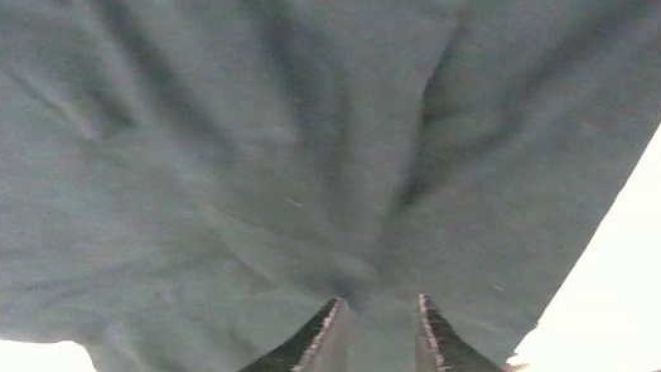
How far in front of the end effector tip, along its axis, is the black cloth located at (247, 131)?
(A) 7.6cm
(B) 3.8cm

(A) 7.6cm

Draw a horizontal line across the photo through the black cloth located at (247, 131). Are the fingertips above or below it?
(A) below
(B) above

(A) below

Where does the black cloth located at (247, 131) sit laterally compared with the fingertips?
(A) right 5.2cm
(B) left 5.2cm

(B) left 5.2cm

